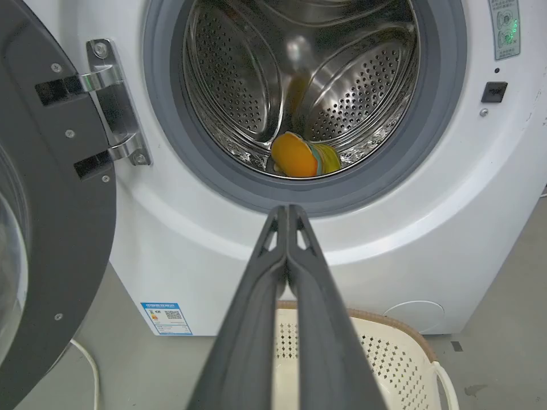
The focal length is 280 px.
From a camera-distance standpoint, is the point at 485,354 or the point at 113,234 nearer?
the point at 113,234

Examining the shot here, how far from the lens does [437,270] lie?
409mm

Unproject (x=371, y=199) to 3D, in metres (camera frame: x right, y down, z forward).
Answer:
(0.131, -0.008, 0.367)

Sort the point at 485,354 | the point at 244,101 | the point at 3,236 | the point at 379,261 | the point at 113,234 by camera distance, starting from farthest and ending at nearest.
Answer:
the point at 244,101 > the point at 485,354 > the point at 379,261 > the point at 113,234 > the point at 3,236

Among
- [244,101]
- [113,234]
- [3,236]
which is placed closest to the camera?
[3,236]

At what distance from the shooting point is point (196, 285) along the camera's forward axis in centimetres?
47.1

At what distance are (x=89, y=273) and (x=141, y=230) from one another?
0.313 ft

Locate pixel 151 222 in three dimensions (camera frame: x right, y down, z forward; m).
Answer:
(-0.169, 0.024, 0.397)

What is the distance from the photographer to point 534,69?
0.813ft

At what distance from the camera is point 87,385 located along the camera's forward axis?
1.776 feet

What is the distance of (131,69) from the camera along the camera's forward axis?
298 mm

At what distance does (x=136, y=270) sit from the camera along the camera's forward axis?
45.9cm

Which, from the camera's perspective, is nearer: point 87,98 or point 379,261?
point 87,98

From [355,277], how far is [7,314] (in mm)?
392

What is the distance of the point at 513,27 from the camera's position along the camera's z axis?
0.237 metres

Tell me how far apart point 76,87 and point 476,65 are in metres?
0.394

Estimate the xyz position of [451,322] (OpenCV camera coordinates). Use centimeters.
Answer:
(32.7, 21.8, 49.0)

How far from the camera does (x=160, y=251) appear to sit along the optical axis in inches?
16.95

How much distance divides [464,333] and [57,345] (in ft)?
2.212

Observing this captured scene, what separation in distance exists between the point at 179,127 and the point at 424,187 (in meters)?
0.314

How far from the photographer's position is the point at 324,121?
2.272 ft

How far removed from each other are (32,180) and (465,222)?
1.572ft

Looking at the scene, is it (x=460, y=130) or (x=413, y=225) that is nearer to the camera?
(x=460, y=130)
